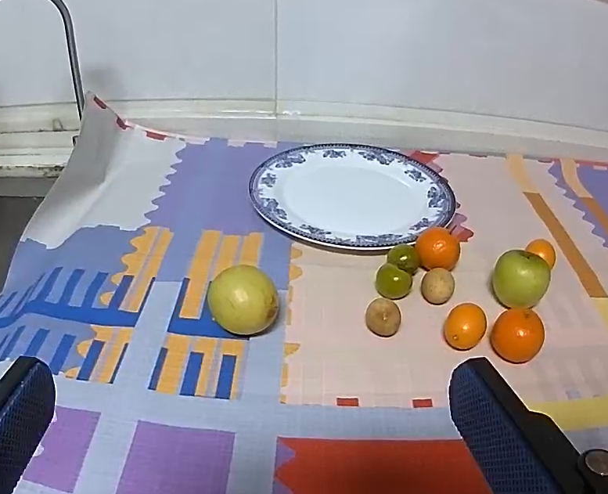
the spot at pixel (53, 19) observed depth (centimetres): 51.3
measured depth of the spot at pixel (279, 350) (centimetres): 33.6
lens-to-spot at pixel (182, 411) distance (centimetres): 28.6
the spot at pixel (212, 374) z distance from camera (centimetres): 31.3
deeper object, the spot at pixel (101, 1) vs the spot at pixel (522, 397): spot at pixel (101, 1)
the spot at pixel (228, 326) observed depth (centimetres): 33.0
